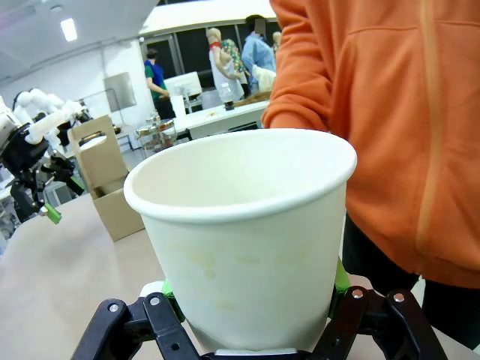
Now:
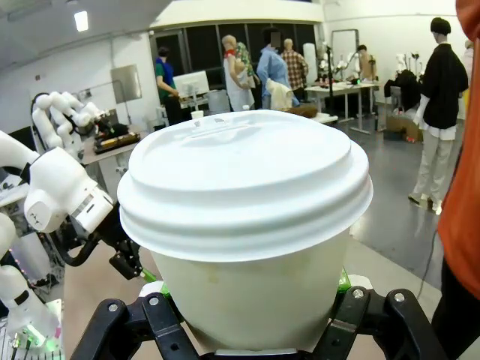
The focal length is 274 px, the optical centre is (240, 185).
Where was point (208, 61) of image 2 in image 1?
[200, 65]
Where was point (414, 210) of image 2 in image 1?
hidden
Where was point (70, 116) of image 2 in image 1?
[52, 113]
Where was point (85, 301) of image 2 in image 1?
[13, 263]
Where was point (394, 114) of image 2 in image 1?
hidden
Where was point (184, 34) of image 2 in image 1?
[174, 39]
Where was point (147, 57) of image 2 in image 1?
[139, 64]
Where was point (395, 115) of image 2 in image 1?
hidden
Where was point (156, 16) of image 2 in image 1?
[144, 20]
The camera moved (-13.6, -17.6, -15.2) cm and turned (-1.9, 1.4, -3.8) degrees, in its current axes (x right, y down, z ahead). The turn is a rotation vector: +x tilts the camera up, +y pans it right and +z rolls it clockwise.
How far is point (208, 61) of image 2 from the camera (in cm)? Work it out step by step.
Same point in image 1: (200, 65)
Lens distortion: too large to triangulate
Estimated depth: about 621.4 cm
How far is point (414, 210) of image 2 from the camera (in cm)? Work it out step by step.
Same point in image 1: hidden, so can't triangulate
Estimated depth: about 224.6 cm
